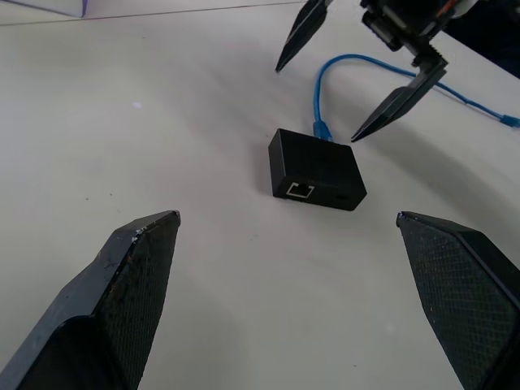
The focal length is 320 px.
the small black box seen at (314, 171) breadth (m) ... 0.057
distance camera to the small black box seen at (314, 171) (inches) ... 7.4
